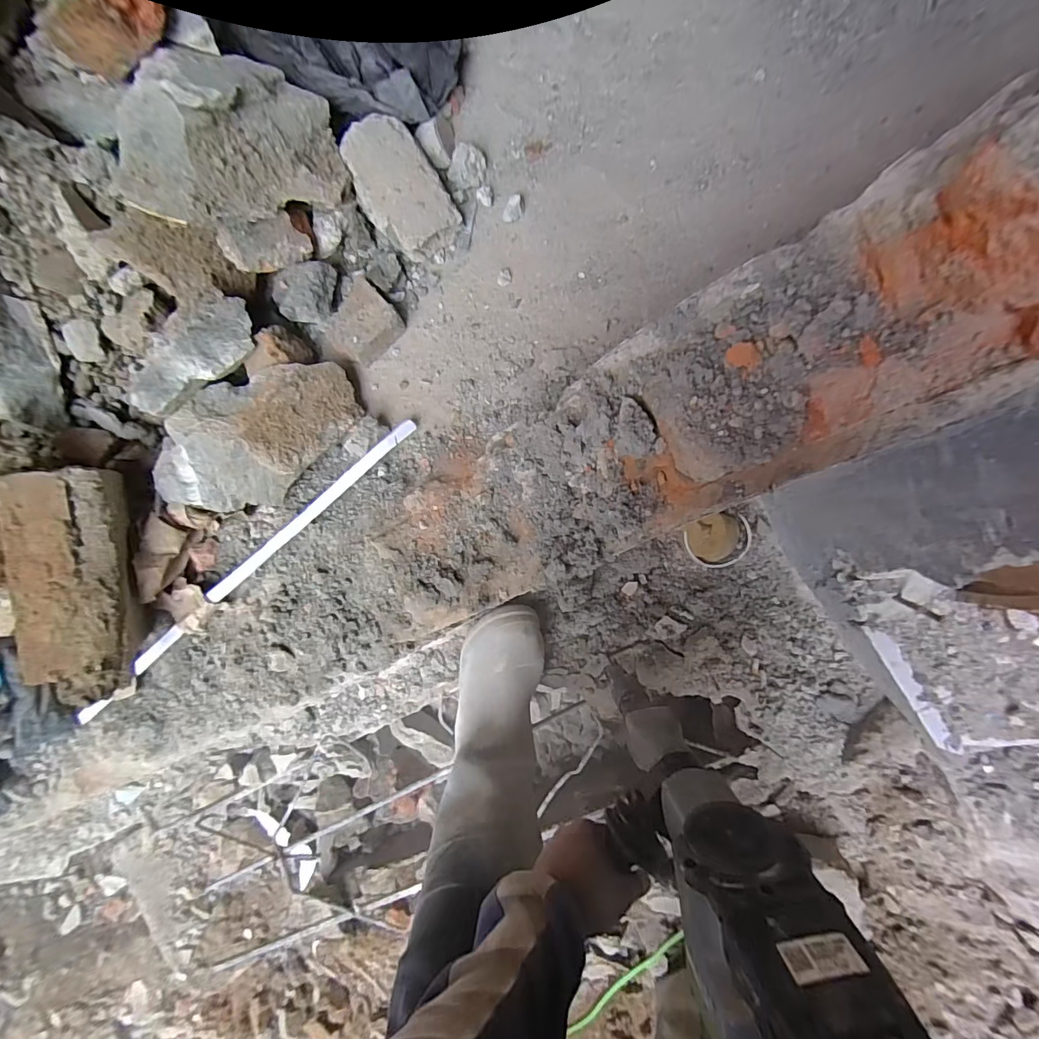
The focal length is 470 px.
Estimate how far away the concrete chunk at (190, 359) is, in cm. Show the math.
Edges: (127, 397), (248, 313)
Real size ≈ 14.2 cm
Apparent size = √((248 − 127)² + (397 − 313)²) = 147 px
Distance = focal length × real size ÷ apparent size = 470 × 14.2 ÷ 147 = 45.4 cm
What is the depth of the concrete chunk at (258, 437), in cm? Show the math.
Edges: (153, 473), (362, 410)
Real size ≈ 22.4 cm
Apparent size = √((362 − 153)² + (473 − 410)²) = 218 px
Distance = focal length × real size ÷ apparent size = 470 × 22.4 ÷ 218 = 48.3 cm
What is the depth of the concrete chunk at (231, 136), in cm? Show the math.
Edges: (113, 176), (350, 176)
Real size ≈ 21.3 cm
Apparent size = 350 − 113 = 237 px
Distance = focal length × real size ÷ apparent size = 470 × 21.3 ÷ 237 = 42.2 cm
